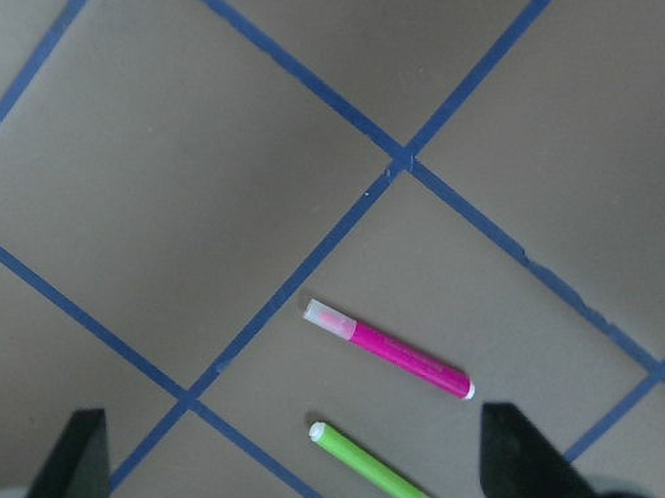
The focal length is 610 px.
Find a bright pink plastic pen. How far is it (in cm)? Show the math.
Pixel: (455, 382)
Edges: (306, 308), (473, 391)
Span in pixels = sqrt((473 - 306)^2 + (391 - 308)^2) = 186 px
True span ≈ 13.2 cm
Distance = focal length * true span / span in pixels = 610 * 13.2 / 186 = 43.3 cm
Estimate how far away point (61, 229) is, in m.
0.446
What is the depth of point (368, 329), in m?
0.435
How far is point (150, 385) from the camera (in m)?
0.464
